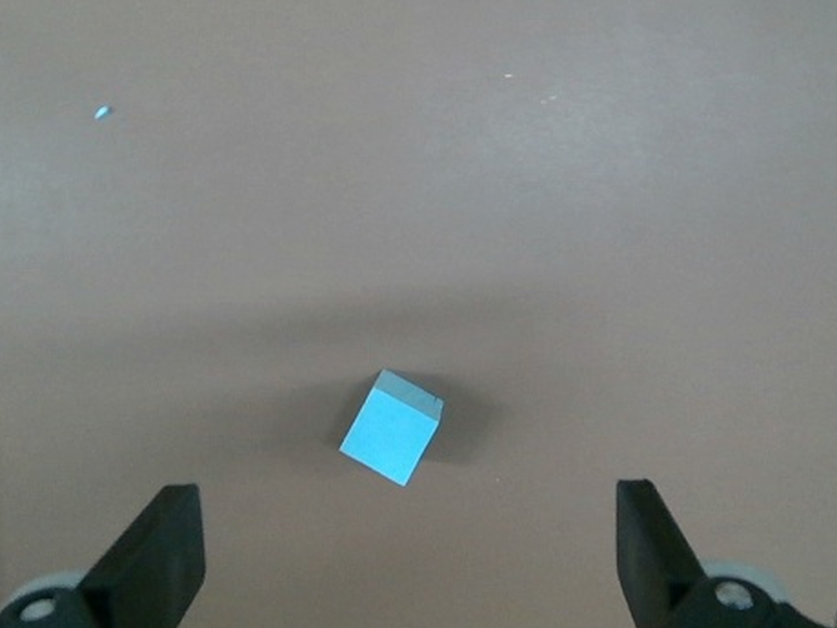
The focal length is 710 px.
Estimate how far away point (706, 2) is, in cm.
57.5
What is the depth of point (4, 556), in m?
0.629
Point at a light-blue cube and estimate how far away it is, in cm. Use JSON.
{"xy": [399, 421], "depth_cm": 54.3}
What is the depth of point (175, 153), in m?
0.603
